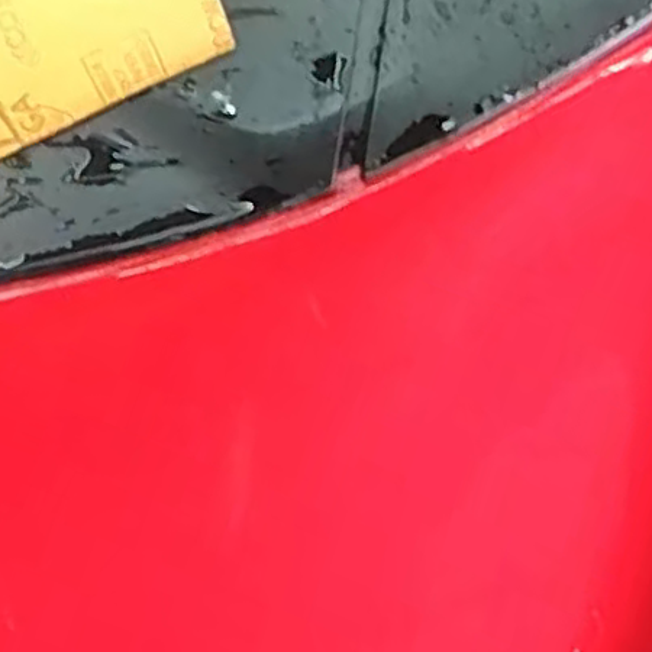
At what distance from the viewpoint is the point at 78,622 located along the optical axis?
0.638 metres

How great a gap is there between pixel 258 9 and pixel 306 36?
23 millimetres

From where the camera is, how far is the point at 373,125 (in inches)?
15.15

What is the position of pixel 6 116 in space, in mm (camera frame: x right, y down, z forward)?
(-127, -83, 356)

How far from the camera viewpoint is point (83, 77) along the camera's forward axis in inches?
14.05

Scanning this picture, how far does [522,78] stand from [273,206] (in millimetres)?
121

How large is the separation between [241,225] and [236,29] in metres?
0.081

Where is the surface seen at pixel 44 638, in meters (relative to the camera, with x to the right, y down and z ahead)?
(-0.188, 0.205, 0.636)

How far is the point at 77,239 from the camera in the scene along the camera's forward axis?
0.375 metres

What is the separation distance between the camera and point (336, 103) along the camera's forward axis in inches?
14.89

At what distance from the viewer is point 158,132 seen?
1.231ft

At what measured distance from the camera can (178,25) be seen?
35.8 centimetres

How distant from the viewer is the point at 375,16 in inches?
15.26

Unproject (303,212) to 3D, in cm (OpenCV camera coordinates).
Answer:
(-0.9, -4.7, 38.6)

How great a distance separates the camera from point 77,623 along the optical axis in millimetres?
638
